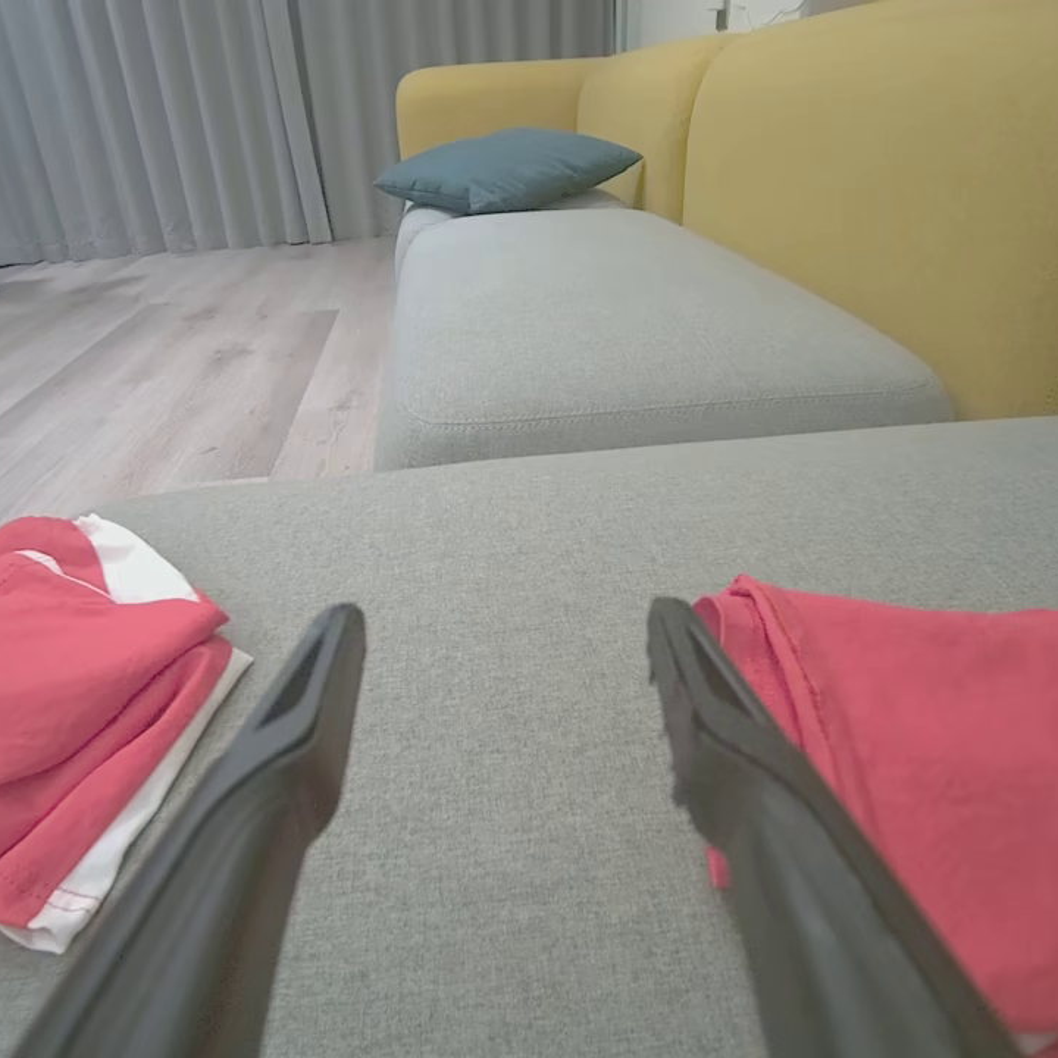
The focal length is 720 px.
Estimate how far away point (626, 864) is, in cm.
22.5
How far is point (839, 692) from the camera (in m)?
0.224
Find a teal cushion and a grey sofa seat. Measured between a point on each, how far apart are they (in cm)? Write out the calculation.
Teal cushion: pixel (506, 171), depth ≈ 158.2 cm
Grey sofa seat: pixel (512, 923), depth ≈ 21.3 cm
Difference in the image plane ≈ 97.6 cm
Depth difference = 158.2 − 21.3 = 136.9 cm
Total distance = √(difference in the image plane² + depth difference²) = √(97.6² + 136.9²) = 168.1 cm
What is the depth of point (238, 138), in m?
3.250
